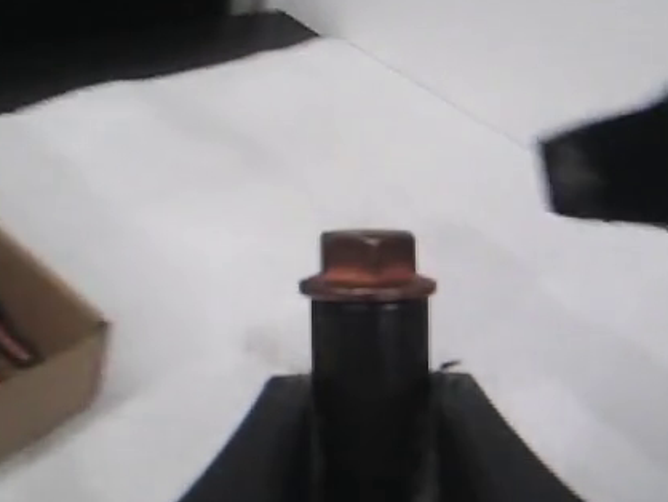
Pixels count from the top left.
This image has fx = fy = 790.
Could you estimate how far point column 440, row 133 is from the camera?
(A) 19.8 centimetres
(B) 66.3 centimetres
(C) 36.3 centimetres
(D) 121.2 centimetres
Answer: B
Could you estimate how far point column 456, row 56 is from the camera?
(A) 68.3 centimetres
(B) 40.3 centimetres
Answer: A
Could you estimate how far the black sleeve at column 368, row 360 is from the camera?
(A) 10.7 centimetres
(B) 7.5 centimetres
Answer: A
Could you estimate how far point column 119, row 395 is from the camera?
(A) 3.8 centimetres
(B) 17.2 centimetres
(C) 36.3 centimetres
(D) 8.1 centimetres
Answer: C
